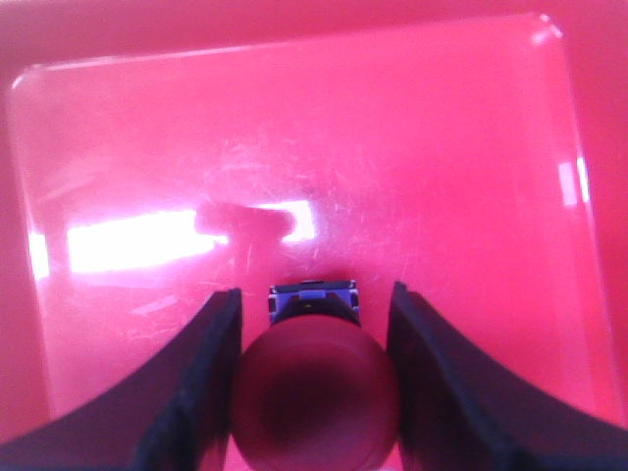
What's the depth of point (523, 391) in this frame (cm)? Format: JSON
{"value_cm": 6.8}
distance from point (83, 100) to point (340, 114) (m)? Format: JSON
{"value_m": 0.095}
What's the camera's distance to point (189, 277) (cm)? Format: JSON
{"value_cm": 18.0}
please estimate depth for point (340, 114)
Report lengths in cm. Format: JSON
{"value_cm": 18.9}
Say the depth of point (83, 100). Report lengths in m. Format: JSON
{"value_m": 0.178}
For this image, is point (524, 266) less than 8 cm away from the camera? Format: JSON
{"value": false}
